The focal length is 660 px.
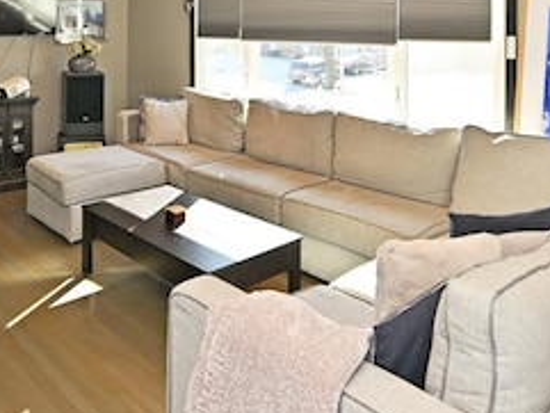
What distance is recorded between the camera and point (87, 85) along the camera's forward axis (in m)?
6.11

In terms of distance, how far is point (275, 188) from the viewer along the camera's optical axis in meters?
4.23

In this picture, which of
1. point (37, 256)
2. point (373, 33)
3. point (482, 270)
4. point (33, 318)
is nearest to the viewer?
point (482, 270)

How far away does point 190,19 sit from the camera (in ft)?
19.9

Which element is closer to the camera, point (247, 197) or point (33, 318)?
point (33, 318)

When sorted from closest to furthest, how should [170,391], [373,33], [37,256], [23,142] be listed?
[170,391]
[37,256]
[373,33]
[23,142]

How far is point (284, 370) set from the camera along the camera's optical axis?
4.85ft

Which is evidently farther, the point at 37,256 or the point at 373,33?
the point at 373,33

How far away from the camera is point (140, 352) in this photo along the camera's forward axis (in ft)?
9.70

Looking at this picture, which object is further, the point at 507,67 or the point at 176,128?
the point at 176,128

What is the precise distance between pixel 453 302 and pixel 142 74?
5.76 metres

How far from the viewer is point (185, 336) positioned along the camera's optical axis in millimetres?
1781

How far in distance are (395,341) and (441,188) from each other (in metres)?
2.67

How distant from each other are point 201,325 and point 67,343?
59.3 inches

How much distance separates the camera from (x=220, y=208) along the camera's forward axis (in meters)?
3.95

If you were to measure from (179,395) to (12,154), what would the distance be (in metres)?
4.41

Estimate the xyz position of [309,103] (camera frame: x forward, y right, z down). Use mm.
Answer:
(5290, 221, -803)

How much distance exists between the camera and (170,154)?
198 inches

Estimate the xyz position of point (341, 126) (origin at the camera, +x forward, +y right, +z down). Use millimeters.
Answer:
(4582, 397, -537)

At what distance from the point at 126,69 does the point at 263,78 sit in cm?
188

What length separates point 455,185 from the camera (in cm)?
400

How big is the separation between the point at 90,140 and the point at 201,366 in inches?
193

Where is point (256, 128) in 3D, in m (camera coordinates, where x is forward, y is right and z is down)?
(5.03, -0.17, -0.59)
